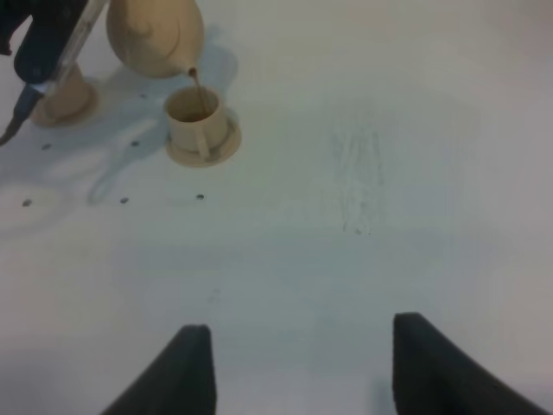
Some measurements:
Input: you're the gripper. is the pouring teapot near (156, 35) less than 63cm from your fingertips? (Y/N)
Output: Y.
